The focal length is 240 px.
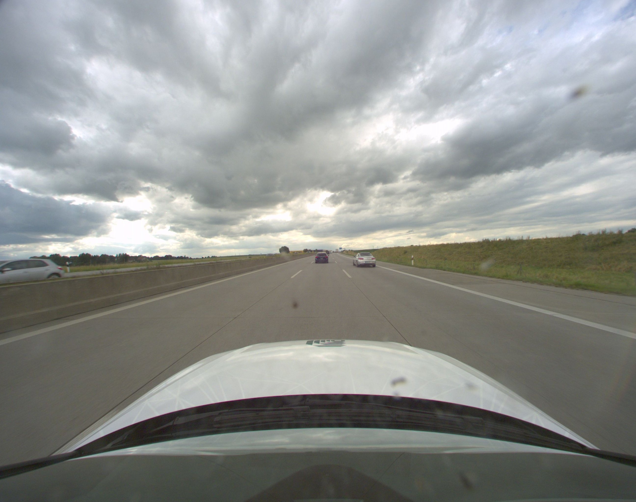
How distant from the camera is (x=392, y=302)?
701 cm

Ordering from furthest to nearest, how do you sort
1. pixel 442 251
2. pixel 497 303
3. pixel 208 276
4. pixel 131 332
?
pixel 442 251
pixel 208 276
pixel 497 303
pixel 131 332

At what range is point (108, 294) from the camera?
7.13m

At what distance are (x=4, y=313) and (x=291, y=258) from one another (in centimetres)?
3952

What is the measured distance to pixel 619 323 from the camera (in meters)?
4.76

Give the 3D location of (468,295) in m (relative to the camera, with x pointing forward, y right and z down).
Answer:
(7.94, 4.87, 1.51)

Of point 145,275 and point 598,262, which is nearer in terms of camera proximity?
point 145,275

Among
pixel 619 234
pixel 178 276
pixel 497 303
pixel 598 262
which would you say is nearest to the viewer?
pixel 497 303

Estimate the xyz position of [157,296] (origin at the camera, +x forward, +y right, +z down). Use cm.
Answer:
(868, -601, 169)

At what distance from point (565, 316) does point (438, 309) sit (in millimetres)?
2568

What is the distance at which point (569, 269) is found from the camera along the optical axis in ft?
85.4

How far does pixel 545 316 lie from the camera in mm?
5307

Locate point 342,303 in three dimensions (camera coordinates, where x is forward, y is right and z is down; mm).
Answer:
(7055, 601, 1567)

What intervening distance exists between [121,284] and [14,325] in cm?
276

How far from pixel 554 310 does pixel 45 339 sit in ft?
35.5

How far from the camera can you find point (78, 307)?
6194 millimetres

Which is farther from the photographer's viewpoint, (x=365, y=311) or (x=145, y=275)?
(x=145, y=275)

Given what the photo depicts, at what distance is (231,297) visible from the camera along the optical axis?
324 inches

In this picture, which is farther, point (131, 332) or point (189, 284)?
point (189, 284)

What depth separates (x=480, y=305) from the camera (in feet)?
21.3

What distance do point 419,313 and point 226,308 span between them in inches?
199

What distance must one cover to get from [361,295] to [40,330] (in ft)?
25.6

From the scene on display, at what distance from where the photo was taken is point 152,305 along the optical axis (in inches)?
283
